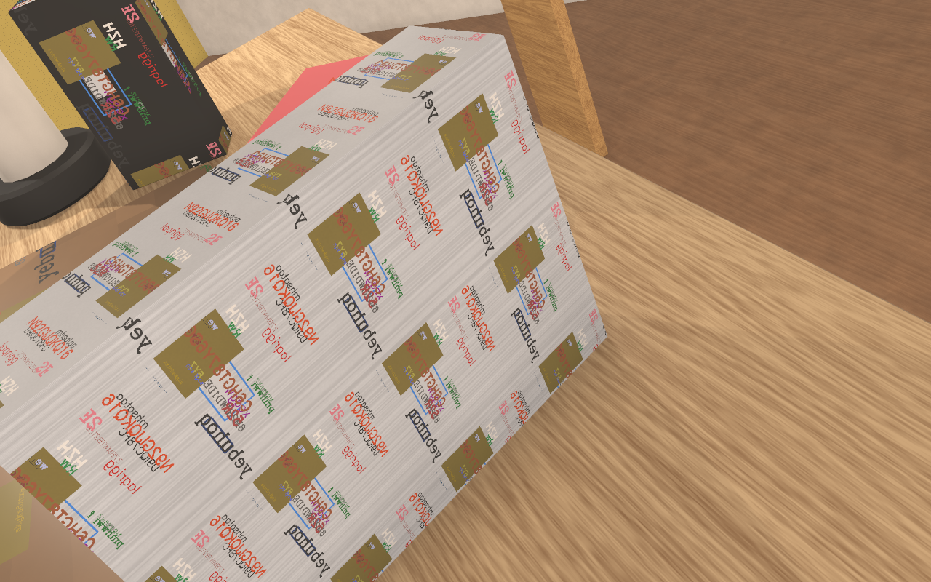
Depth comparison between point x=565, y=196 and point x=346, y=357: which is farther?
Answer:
It would be point x=565, y=196.
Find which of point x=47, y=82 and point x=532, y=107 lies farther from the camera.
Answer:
It's point x=47, y=82.
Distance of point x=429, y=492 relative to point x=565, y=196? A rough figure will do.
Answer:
roughly 23 centimeters
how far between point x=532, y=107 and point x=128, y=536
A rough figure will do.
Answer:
The distance is about 231 centimeters.
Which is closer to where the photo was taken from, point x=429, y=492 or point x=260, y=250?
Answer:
That would be point x=260, y=250.
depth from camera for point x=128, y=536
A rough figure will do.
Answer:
Depth: 29 centimeters.
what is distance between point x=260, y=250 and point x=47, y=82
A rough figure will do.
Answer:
340 centimeters
